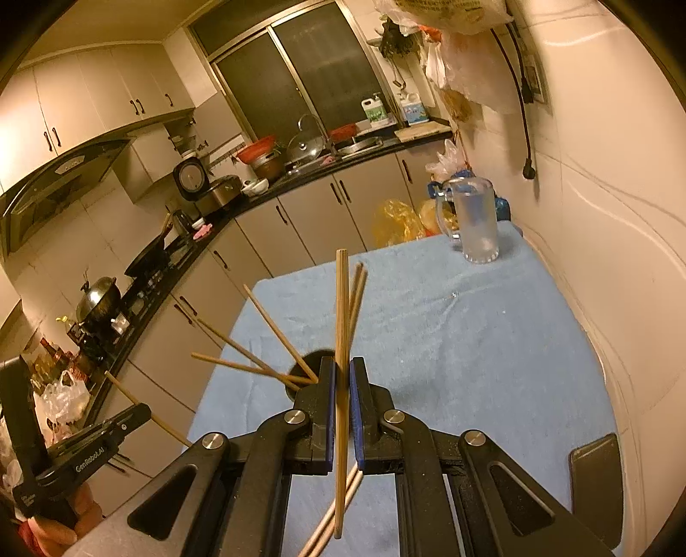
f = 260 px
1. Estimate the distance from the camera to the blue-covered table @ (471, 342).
34.9 cm
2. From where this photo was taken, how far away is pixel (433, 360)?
35.6 cm
